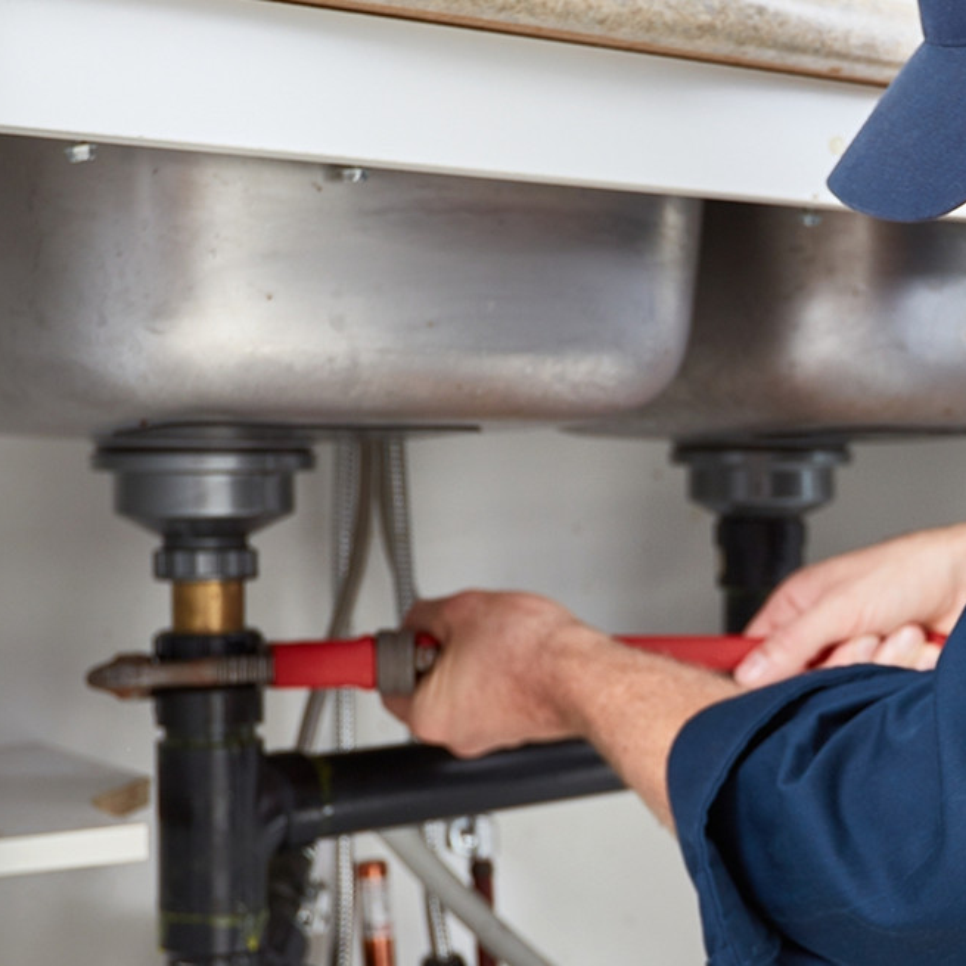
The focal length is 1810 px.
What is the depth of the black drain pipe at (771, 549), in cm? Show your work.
Edges: (739, 443), (739, 631)
Real span ~ 12.6 cm
Span in pixels = 631 - 443 = 188 px
Distance from the camera = focal length * real span / span in pixels = 1810 * 12.6 / 188 = 121.3 cm
